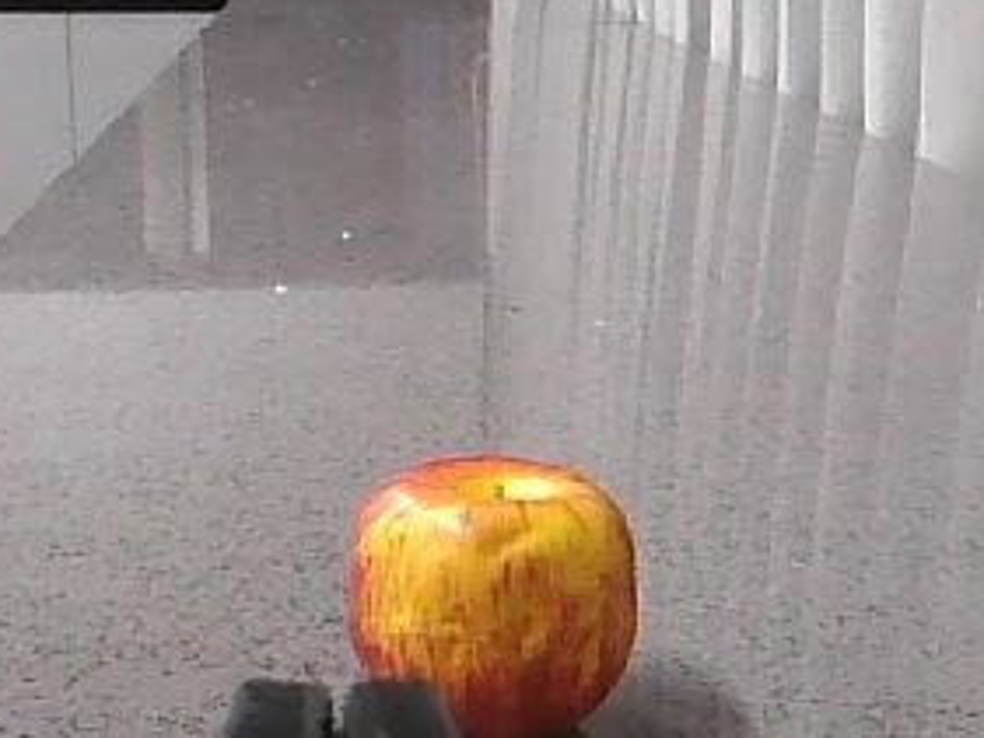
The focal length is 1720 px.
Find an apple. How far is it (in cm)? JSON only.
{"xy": [492, 599], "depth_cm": 39.7}
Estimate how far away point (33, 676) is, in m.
0.466
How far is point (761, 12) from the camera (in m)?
1.862
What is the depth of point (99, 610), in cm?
51.0
